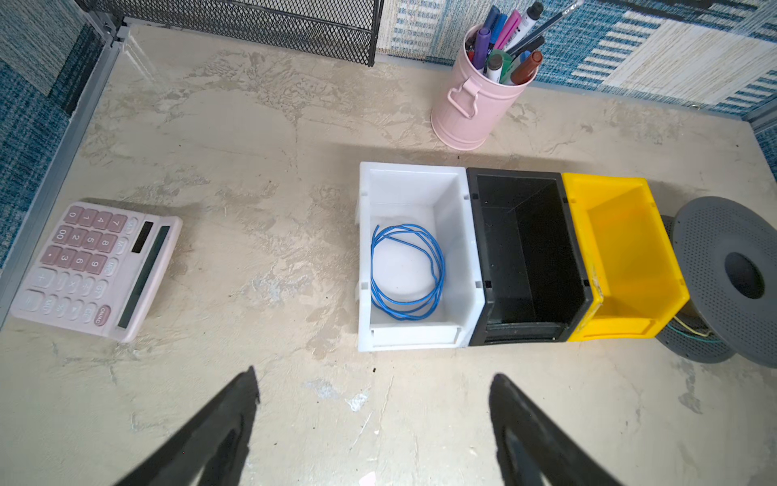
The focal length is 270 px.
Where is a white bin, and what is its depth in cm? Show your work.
Pixel: (414, 336)
Edges: (359, 256), (477, 256)
Apparent size = 477 - 359 = 118 px
Physical size ~ 12.2 cm
Distance from the camera = focal length * physical size / apparent size = 270 * 12.2 / 118 = 27.9 cm
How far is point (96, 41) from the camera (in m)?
0.426
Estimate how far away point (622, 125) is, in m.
0.479
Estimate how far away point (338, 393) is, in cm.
29.4
